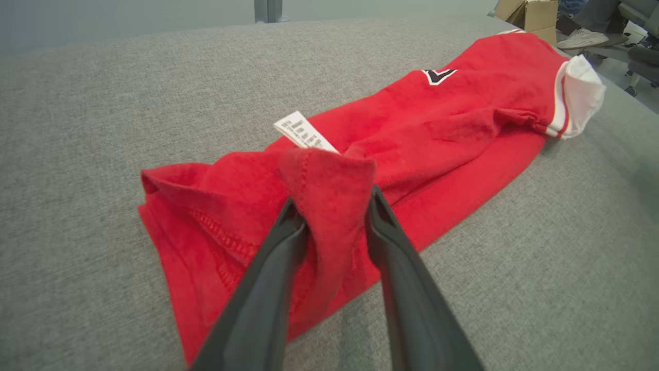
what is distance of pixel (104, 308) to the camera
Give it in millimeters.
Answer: 94 millimeters.
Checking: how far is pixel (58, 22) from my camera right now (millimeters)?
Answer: 345 millimeters.
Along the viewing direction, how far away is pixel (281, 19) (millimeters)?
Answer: 587 millimeters.
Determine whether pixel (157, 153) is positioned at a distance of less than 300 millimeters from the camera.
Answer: Yes.
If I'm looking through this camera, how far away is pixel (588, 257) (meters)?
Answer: 0.159 meters.
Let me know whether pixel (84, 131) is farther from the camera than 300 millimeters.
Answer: No.
